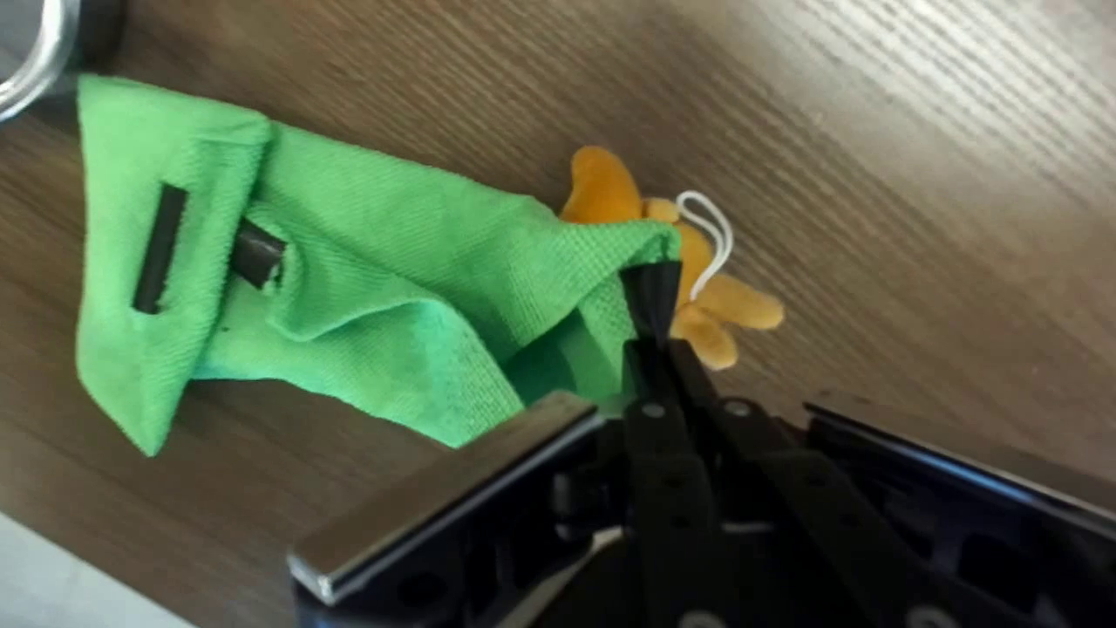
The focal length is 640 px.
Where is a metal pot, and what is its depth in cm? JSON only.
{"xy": [71, 42], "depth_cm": 22.1}
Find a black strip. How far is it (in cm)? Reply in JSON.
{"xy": [172, 203], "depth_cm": 22.0}
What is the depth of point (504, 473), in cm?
10.5
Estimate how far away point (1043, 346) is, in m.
0.252
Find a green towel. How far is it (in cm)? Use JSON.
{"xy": [490, 324], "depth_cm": 22.5}
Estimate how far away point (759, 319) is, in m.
0.254
